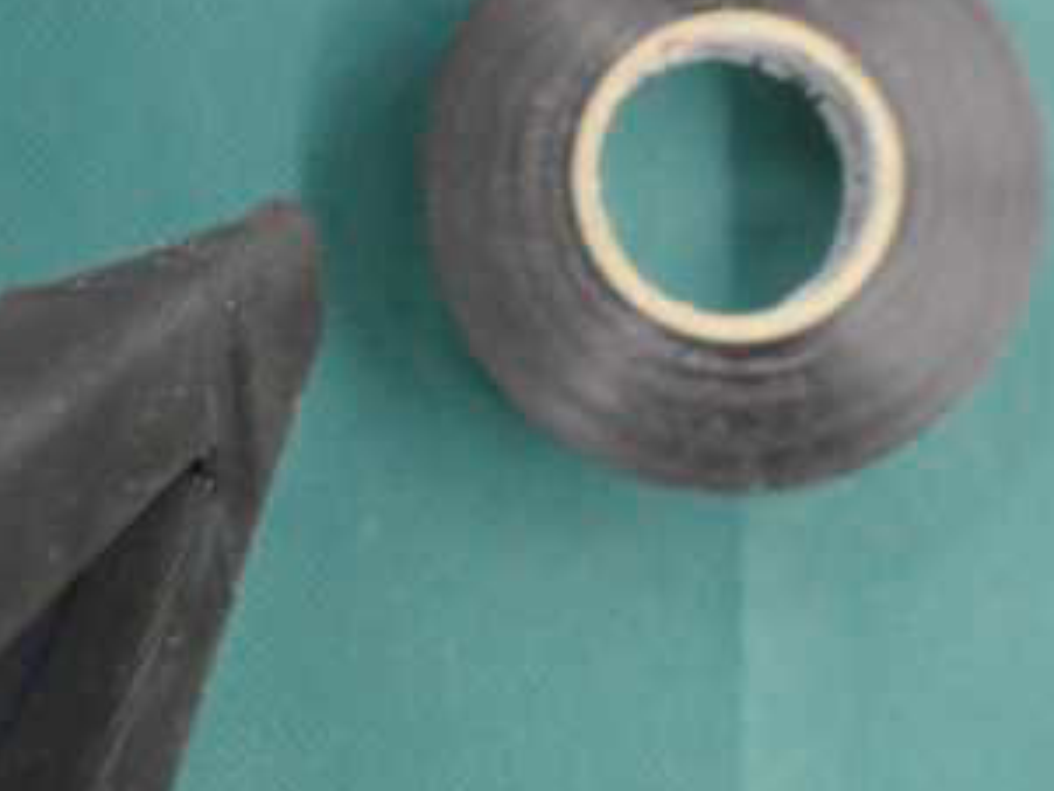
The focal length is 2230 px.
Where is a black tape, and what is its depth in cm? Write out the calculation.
Pixel: (681, 407)
Opposite edges: (428, 178), (1041, 178)
Size in the image = 1041 - 428 = 613 px
Real size ~ 6.9 cm
Distance = focal length * real size / size in the image = 2230 * 6.9 / 613 = 25.1 cm
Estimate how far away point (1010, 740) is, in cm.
26.4
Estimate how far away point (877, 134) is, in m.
0.252
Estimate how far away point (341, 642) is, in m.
0.256
